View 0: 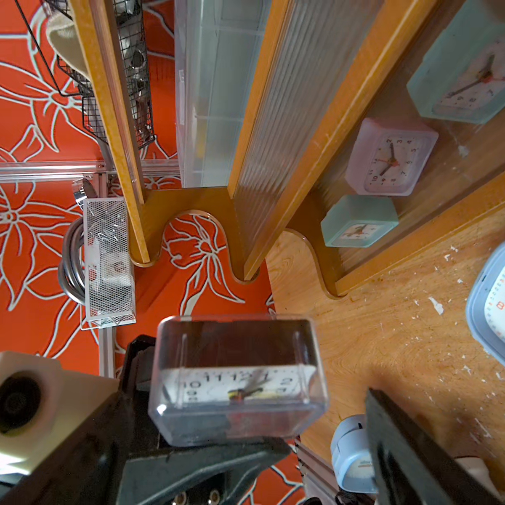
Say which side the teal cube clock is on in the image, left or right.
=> Right
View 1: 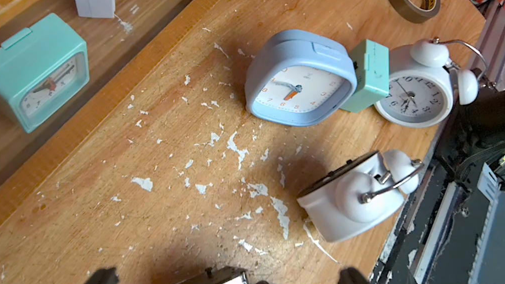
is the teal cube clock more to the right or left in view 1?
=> Left
